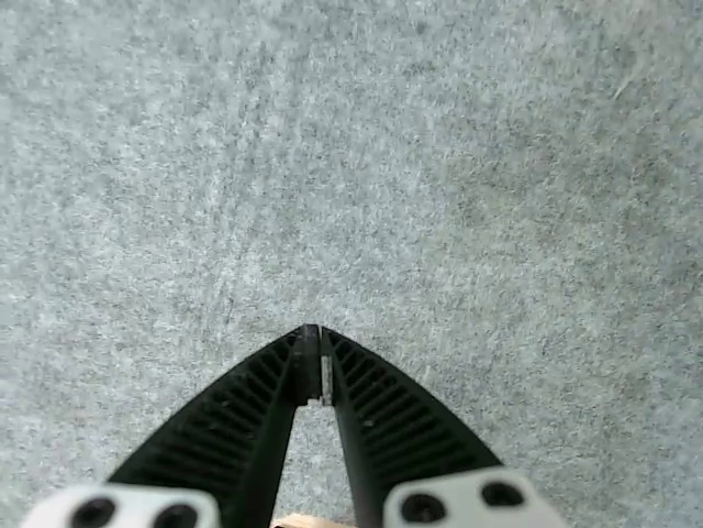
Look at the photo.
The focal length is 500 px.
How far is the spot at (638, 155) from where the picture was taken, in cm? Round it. 19
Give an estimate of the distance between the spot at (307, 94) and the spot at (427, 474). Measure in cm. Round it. 14
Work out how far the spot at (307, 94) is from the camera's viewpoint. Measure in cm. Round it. 19
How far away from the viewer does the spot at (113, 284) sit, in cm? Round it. 21
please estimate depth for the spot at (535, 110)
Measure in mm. 188
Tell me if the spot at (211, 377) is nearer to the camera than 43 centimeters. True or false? True.
